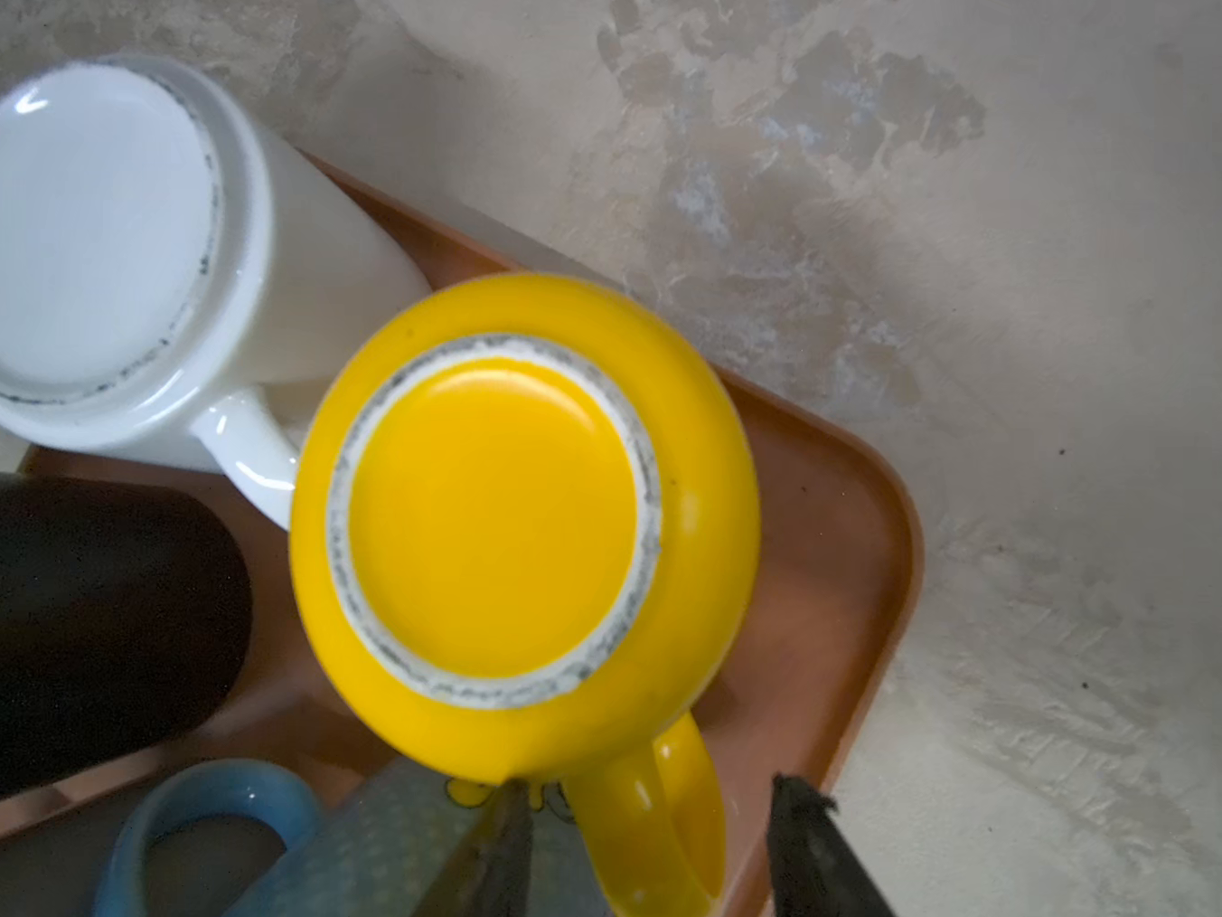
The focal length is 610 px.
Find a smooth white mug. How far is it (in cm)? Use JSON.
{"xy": [67, 231], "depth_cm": 12.6}
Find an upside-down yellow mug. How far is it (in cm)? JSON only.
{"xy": [493, 521], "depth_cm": 9.1}
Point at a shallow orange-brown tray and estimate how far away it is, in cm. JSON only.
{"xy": [846, 542], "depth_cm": 17.8}
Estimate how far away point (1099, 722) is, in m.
0.169
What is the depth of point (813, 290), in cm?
19.0
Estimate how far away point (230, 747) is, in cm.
19.6
